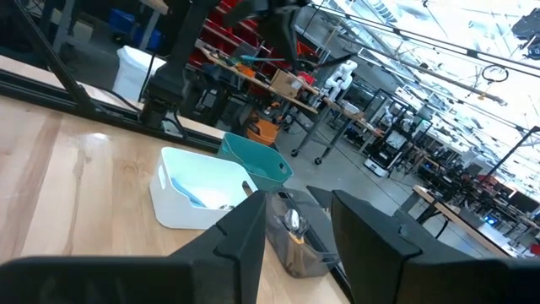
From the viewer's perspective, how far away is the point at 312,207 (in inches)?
27.36

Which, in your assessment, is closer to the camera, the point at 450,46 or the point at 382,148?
the point at 450,46

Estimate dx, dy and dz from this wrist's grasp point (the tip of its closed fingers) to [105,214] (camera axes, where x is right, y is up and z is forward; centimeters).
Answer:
(-26.7, -7.6, 30.6)

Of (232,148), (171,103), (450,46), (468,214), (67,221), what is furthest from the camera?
(450,46)

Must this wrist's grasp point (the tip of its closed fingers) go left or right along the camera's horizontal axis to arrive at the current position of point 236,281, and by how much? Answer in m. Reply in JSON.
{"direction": "left", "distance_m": 0.018}

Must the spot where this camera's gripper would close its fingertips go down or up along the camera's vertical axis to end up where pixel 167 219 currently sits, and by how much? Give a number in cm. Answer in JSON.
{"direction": "down", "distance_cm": 9.4}

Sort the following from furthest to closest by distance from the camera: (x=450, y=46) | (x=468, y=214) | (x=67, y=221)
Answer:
(x=450, y=46) → (x=468, y=214) → (x=67, y=221)

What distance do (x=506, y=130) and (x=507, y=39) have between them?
5.407 ft

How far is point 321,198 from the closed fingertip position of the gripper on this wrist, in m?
3.048

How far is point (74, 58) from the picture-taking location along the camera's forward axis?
2.503 meters

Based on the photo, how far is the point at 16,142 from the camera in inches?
17.13

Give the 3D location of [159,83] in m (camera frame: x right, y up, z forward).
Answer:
(-0.259, 0.159, 0.622)

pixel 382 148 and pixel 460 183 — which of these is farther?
pixel 382 148

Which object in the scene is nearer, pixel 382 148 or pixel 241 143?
pixel 241 143

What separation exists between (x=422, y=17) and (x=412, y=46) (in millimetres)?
712

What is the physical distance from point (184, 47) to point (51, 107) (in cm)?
30.0

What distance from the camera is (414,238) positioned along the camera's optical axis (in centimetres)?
6.6

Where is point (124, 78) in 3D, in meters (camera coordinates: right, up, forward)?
(-1.086, 0.541, 1.986)

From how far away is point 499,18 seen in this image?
154.87 inches

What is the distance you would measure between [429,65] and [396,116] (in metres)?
1.149

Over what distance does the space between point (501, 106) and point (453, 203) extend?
3.255m

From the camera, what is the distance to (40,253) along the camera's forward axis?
32.0 cm

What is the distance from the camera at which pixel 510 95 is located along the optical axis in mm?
4576

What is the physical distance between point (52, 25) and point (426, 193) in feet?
12.124

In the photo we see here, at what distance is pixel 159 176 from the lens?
0.481 m

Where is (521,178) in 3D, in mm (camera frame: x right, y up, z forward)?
(3843, -403, 4149)

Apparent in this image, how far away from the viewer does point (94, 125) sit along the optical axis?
0.589 meters
